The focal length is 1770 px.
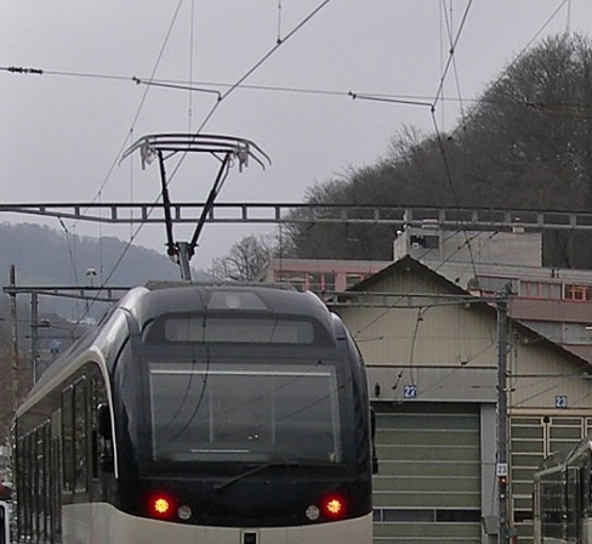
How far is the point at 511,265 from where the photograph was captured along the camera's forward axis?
78.3 meters

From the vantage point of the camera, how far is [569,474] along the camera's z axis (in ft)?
118

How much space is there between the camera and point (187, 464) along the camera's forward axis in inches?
625

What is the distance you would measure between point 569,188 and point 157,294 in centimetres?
2820

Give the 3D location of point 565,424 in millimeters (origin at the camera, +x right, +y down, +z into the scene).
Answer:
(8311, 4710, 55279)

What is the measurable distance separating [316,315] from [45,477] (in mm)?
6226

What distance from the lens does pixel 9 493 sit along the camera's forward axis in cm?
4675

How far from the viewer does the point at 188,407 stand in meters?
16.1

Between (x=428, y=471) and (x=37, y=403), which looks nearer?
(x=37, y=403)

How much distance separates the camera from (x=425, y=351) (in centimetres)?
5597

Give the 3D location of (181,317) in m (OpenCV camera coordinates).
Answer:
(-1.06, 0.42, 16.37)

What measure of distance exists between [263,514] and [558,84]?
21.6 metres

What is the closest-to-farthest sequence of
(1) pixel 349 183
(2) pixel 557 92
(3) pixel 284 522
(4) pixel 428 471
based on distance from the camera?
(3) pixel 284 522, (2) pixel 557 92, (4) pixel 428 471, (1) pixel 349 183

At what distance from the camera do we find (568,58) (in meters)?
36.1

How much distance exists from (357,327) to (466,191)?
11.5 metres

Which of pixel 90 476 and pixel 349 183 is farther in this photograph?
pixel 349 183

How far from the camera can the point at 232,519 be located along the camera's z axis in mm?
15846

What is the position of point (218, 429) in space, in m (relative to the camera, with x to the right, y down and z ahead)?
(-0.70, 1.43, 16.07)

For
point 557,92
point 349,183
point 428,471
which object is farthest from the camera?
point 349,183

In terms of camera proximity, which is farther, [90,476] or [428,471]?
[428,471]

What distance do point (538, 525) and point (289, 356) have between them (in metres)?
30.0

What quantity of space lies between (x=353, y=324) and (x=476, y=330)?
13.7 feet

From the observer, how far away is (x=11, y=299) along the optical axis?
37451mm
